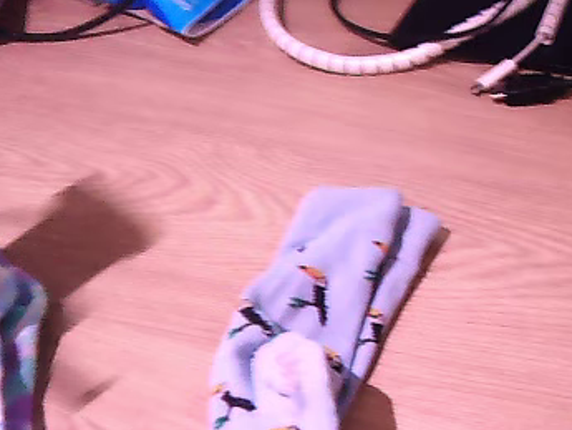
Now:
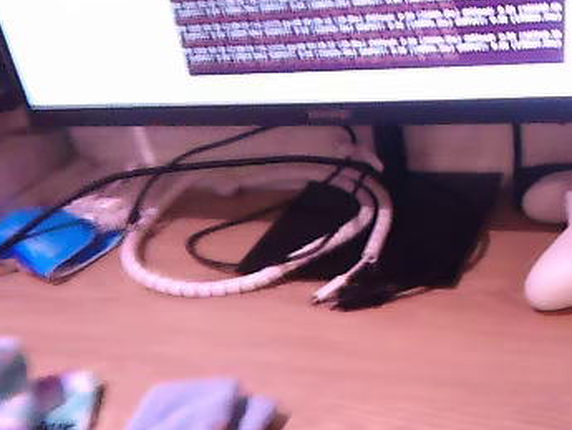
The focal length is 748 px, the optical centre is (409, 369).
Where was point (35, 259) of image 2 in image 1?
[170, 12]
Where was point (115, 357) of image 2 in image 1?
[261, 142]
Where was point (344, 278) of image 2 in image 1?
[512, 62]
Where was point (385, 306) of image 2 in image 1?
[559, 103]
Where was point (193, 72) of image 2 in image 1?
out of view
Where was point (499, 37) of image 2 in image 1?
out of view
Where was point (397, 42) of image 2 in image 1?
out of view
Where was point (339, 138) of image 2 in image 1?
out of view
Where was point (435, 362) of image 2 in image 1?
out of view
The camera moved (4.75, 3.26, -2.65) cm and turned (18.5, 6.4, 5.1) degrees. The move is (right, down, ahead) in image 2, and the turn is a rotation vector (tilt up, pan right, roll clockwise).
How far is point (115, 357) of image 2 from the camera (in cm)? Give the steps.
In image 1: (261, 142)
Lens distortion: small
Corrected for the turn = (261, 142) rotated by (-18.5, -6.4, -5.1) degrees = (170, 405)
Parallax in x = 170 - 115 = 55 px
Pixels from centre = 170 - 409 = -239 px
Depth = (focal length * move right - pixels from centre * move ahead) / parallax = (748 * 4.75 - (-239) * (-2.65)) / 55 = (3553 - 633.35) / 55 = 2919.65 / 55 = 53.1 cm
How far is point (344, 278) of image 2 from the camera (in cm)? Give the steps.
In image 1: (512, 62)
Lens distortion: small
Corrected for the turn = (512, 62) rotated by (-18.5, -6.4, -5.1) degrees = (408, 317)
Parallax in x = 408 - 344 = 64 px
Pixels from centre = 408 - 409 = -1 px
Depth = (focal length * move right - pixels from centre * move ahead) / parallax = (748 * 4.75 - (-1) * (-2.65)) / 64 = (3553 - 2.65) / 64 = 3550.35 / 64 = 55.5 cm
